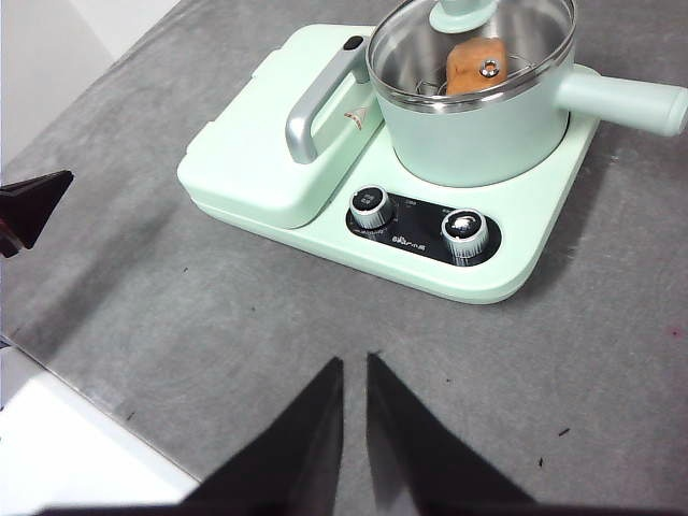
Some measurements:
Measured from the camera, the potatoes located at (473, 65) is 352 mm away.
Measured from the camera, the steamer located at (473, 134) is 353 mm away.
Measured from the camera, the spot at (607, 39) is 532 mm away.
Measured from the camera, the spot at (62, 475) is 424 mm away.
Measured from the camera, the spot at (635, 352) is 343 mm away.
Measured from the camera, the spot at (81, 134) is 763 mm away.
